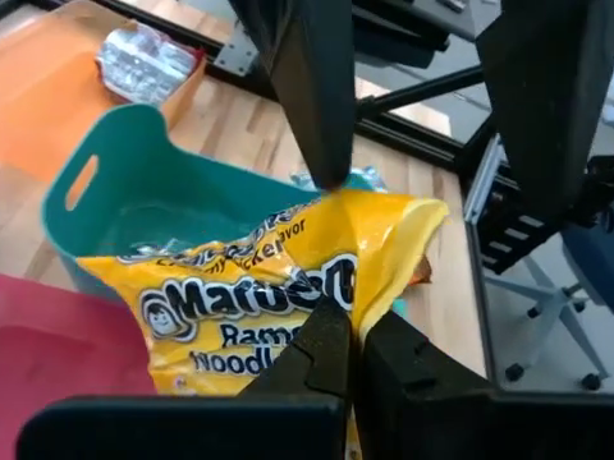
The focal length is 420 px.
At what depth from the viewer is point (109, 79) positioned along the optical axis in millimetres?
518

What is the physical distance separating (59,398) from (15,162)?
25.2 centimetres

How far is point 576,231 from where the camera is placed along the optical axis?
143.5 cm

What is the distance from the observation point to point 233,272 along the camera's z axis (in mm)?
119

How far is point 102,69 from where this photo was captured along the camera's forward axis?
0.519 meters

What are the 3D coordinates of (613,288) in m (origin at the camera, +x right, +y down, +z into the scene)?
(0.973, 0.185, 1.309)

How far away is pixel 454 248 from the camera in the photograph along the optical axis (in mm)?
604

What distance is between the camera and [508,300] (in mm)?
1794

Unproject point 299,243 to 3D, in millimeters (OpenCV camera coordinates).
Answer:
(-2, 4, 111)

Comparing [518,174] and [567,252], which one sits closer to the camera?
[518,174]

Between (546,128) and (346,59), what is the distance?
5.8 centimetres

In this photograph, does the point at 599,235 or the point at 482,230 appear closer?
the point at 482,230

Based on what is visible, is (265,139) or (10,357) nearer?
(10,357)

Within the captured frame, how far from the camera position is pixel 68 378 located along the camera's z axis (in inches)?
13.18

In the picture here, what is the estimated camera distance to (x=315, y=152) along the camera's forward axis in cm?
8.8

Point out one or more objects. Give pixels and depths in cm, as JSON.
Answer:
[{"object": "teal bin", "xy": [101, 192], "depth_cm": 39.2}, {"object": "pink tray", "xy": [7, 352], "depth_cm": 33.1}, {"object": "orange tray", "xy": [32, 88], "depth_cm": 50.7}, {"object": "yellow ramen pack", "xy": [262, 288], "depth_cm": 11.3}]

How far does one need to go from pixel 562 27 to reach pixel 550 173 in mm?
38

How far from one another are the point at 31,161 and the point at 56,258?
0.110 metres
